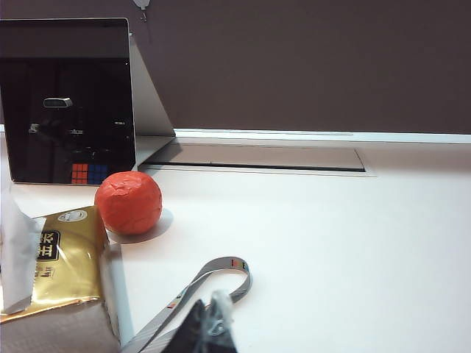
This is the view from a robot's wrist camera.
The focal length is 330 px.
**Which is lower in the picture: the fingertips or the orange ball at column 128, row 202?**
the fingertips

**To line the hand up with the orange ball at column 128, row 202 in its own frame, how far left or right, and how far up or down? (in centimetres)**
left: 11.3 cm / down: 12.7 cm

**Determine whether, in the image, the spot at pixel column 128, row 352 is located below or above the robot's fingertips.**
below

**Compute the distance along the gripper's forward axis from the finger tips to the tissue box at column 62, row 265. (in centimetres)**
11.7 cm

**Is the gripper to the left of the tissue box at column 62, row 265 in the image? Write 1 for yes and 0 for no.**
0

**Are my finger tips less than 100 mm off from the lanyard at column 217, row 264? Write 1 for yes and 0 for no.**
0

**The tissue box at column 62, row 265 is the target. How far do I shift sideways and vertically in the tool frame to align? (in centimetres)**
left: 12.7 cm / down: 10.9 cm

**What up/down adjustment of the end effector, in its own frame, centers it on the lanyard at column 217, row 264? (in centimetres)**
down: 17.4 cm

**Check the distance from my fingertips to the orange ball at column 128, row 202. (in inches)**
11.0 in

